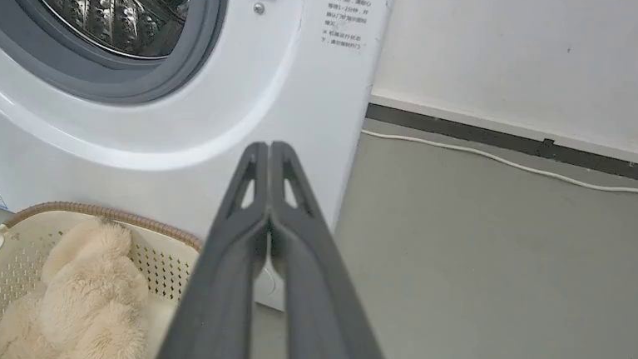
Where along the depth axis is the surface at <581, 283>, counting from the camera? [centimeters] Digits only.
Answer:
75.5
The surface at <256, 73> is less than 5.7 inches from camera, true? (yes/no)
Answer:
no
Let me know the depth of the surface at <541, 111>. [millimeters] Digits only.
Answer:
891
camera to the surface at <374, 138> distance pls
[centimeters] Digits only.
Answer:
94.5
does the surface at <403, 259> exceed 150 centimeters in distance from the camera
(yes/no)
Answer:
no
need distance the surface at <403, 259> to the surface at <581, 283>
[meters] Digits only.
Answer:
0.294
